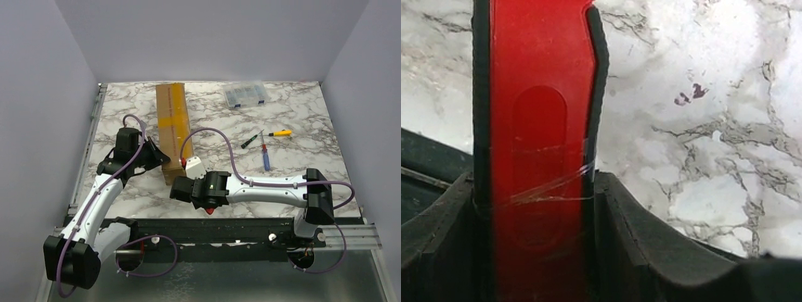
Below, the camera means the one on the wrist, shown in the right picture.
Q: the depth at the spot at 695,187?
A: approximately 29.5 cm
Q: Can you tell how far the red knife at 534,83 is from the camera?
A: approximately 10.3 cm
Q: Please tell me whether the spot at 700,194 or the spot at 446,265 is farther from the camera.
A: the spot at 700,194
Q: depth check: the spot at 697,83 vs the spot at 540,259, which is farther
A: the spot at 697,83
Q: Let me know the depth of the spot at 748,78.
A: approximately 27.3 cm
